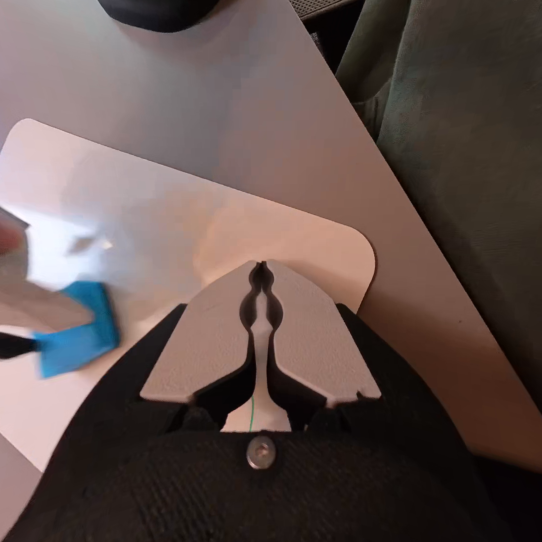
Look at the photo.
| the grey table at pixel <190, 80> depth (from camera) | 18 centimeters |
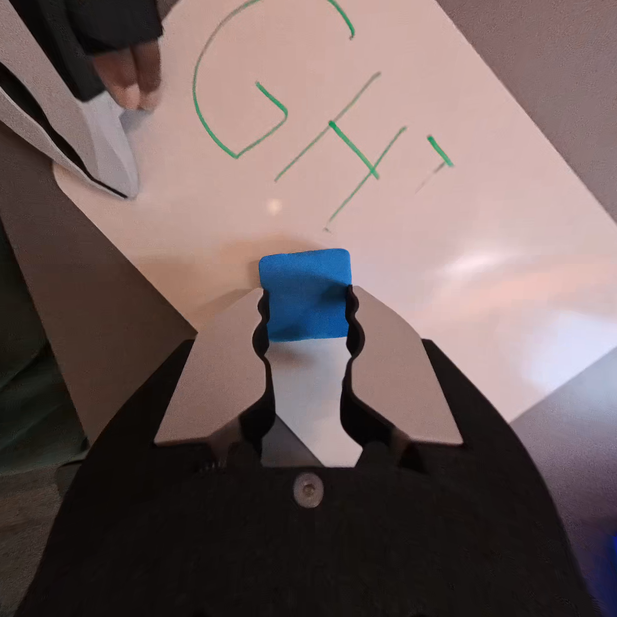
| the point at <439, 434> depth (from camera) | 6 centimeters |
